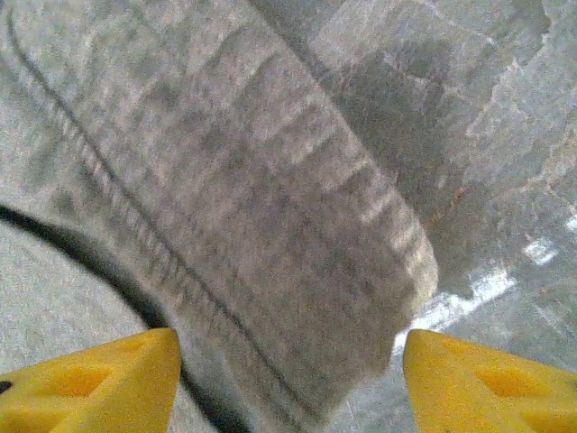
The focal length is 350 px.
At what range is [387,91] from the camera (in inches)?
3.80

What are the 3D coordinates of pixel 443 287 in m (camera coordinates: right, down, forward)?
(0.047, 0.023, 0.110)

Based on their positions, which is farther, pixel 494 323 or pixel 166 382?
pixel 494 323

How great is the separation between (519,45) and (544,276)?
0.209 feet

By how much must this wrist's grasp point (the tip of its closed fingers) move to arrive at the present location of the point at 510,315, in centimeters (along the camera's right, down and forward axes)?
(6.7, -0.4, 1.4)

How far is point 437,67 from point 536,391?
0.077 meters

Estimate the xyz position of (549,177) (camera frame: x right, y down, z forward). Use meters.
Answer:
(0.069, -0.010, 0.093)

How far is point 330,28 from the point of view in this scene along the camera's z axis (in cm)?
9.5

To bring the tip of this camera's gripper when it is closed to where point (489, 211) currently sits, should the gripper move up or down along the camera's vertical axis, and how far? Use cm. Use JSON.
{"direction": "up", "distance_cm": 3.6}

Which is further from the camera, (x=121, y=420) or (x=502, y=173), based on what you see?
(x=502, y=173)

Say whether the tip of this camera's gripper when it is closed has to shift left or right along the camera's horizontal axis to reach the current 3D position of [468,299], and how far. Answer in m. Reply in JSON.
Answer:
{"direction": "right", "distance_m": 0.054}

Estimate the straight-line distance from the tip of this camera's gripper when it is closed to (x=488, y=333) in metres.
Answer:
0.064

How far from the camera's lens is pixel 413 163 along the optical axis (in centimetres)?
10.1

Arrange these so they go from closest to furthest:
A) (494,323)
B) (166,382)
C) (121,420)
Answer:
(121,420), (166,382), (494,323)

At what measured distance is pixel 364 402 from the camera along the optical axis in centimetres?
13.2

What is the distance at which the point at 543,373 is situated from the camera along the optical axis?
0.067m

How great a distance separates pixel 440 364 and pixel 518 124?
2.53 inches

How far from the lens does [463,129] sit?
9.5 cm

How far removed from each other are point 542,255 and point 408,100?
5.8cm

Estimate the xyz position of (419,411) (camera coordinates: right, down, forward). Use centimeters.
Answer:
(3.1, 4.7, 8.4)

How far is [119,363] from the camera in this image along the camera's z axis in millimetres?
71

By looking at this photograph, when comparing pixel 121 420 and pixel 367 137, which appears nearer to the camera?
pixel 121 420

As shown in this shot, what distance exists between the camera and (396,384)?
0.125 metres

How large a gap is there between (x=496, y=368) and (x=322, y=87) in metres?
0.080

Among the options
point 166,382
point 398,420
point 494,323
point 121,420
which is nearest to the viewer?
point 121,420

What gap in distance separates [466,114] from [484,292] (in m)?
0.054

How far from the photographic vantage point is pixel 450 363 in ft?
0.233
